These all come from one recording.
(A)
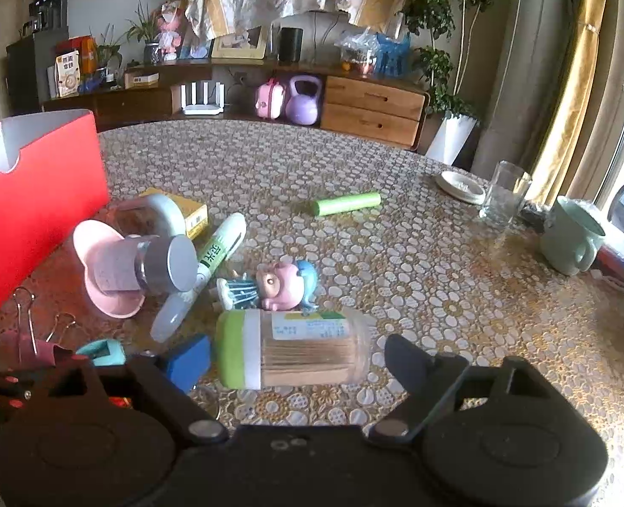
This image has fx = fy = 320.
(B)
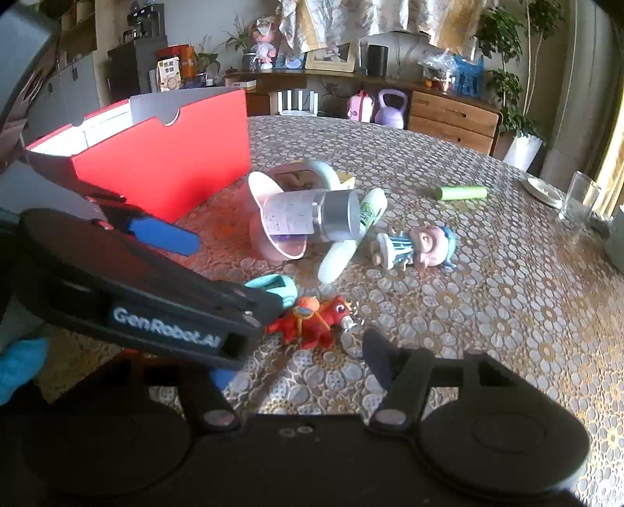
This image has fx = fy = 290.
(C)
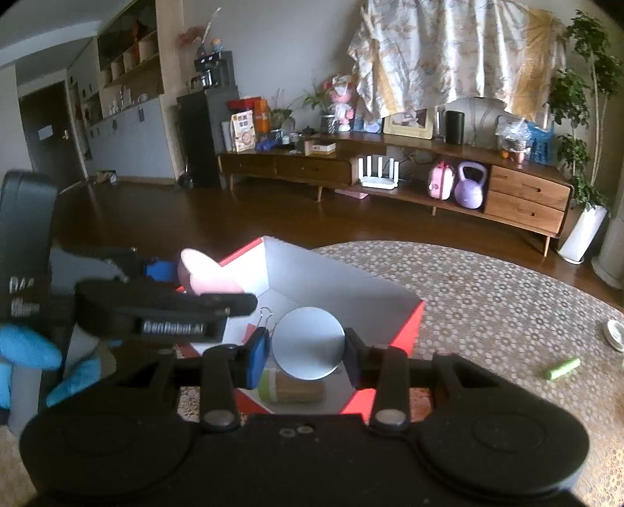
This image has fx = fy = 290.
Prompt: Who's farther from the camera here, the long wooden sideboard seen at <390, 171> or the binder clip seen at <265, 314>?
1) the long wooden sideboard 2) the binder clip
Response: 1) the long wooden sideboard

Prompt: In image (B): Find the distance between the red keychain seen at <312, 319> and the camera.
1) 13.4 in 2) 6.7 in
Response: 2) 6.7 in

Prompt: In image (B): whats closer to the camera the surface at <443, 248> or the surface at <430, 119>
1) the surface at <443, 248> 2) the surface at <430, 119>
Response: 1) the surface at <443, 248>

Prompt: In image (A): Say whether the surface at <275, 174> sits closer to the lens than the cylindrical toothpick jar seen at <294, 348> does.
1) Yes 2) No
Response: 2) No

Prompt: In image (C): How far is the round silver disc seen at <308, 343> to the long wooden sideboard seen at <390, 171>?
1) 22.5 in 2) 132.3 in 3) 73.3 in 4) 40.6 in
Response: 3) 73.3 in

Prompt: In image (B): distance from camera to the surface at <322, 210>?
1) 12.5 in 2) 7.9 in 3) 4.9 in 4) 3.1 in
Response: 2) 7.9 in

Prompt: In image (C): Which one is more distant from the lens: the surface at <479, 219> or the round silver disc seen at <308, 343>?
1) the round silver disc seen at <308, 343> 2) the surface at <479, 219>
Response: 2) the surface at <479, 219>

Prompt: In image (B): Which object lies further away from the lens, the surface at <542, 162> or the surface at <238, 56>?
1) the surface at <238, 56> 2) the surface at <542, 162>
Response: 1) the surface at <238, 56>

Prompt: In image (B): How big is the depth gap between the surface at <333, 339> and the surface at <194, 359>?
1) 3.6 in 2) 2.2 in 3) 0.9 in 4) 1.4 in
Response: 1) 3.6 in

